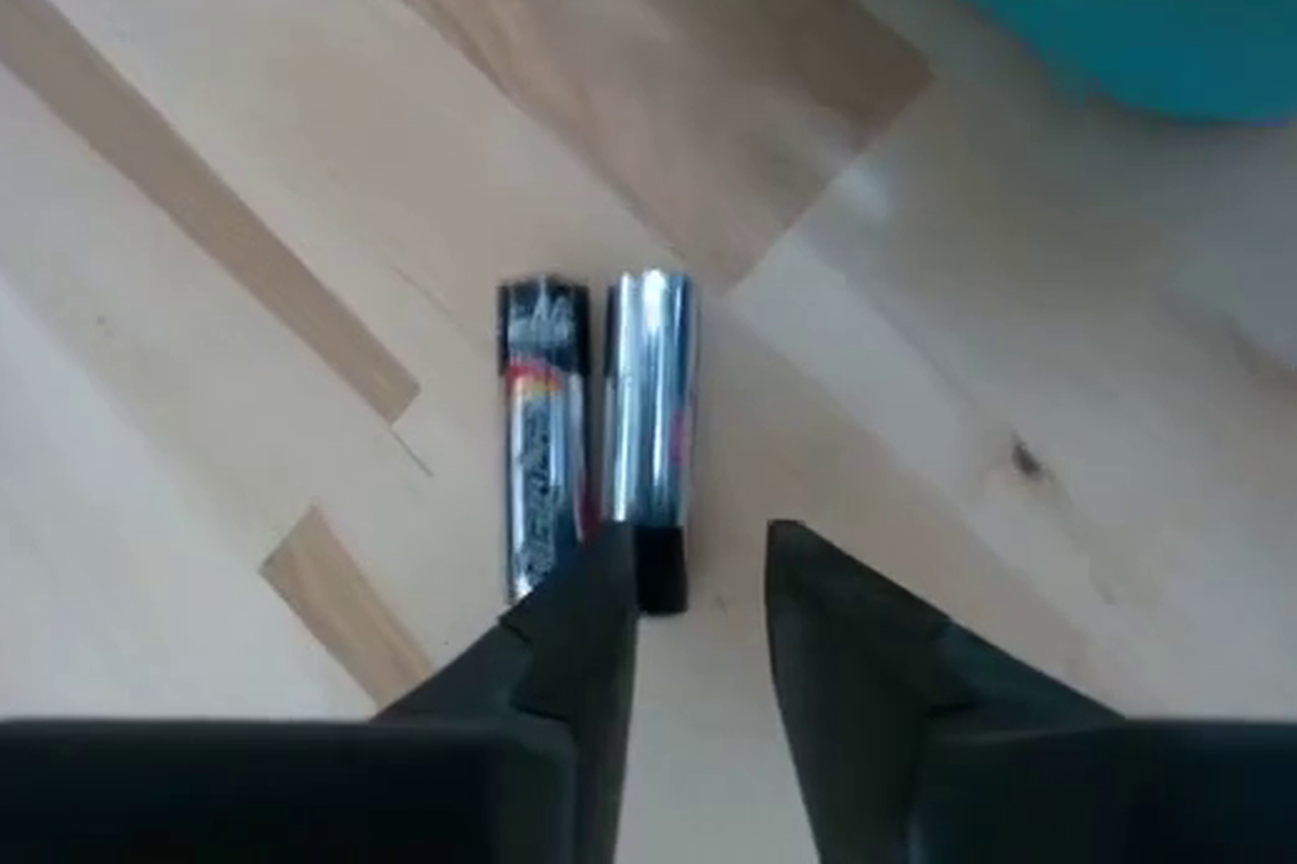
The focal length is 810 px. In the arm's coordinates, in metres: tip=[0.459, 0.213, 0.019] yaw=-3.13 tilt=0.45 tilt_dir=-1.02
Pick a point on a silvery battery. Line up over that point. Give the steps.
Silvery battery: pixel (543, 305)
Where the gripper would land: (710, 542)
Gap right in the picture ≈ -0.024 m
Gap up in the picture ≈ 0.037 m
Picture right, in the arm's axes = (cos(yaw), sin(yaw)) = (cos(-3.13), sin(-3.13)) = (-1.000, -0.012)
Picture up, in the arm's axes = (-sin(yaw), cos(yaw)) = (0.012, -1.000)
Move = gap right × picture right + gap up × picture up = -0.024 × (-1.000, -0.012) + 0.037 × (0.012, -1.000) = (0.024, -0.037) m
Goal = tip + move = (0.459, 0.213) + (0.024, -0.037) = (0.483, 0.176) m
Distance to move = √(0.024² + (-0.037)²) = 0.044 m
Already lined up (within 0.02 m)? 0.044 ≥ 0.02, so no
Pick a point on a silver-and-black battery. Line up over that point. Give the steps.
Silver-and-black battery: pixel (648, 352)
Where the gripper would land: (710, 542)
Gap right in the picture ≈ -0.009 m
Gap up in the picture ≈ 0.029 m
Picture right, in the arm's axes = (cos(yaw), sin(yaw)) = (cos(-3.13), sin(-3.13)) = (-1.000, -0.012)
Picture up, in the arm's axes = (-sin(yaw), cos(yaw)) = (0.012, -1.000)
Move = gap right × picture right + gap up × picture up = -0.009 × (-1.000, -0.012) + 0.029 × (0.012, -1.000) = (0.009, -0.029) m
Goal = tip + move = (0.459, 0.213) + (0.009, -0.029) = (0.468, 0.184) m
Distance to move = √(0.009² + (-0.029)²) = 0.030 m
Already lined up (within 0.02 m)? 0.030 ≥ 0.02, so no
